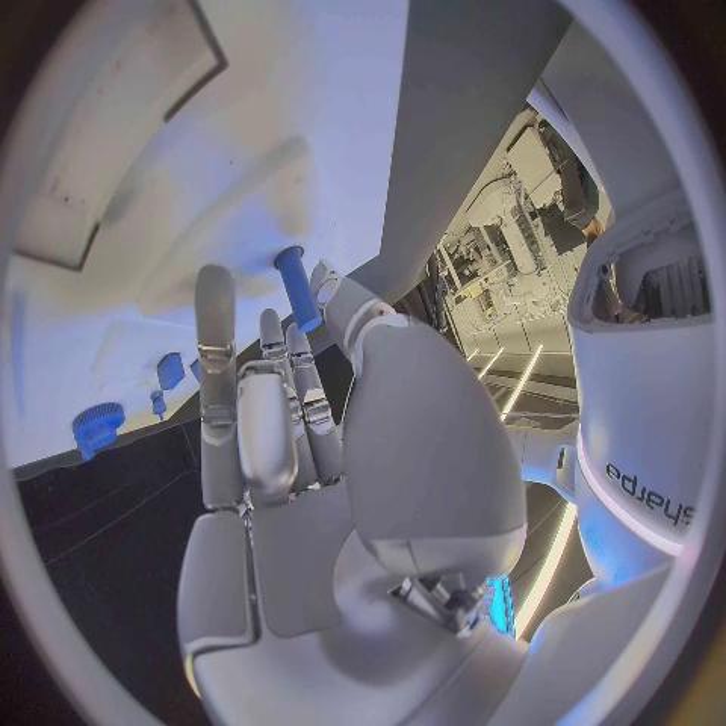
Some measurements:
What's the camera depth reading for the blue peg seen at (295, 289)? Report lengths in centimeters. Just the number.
11.5
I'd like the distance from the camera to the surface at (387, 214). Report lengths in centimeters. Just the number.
16.0
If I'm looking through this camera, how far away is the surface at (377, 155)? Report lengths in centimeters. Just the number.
9.4
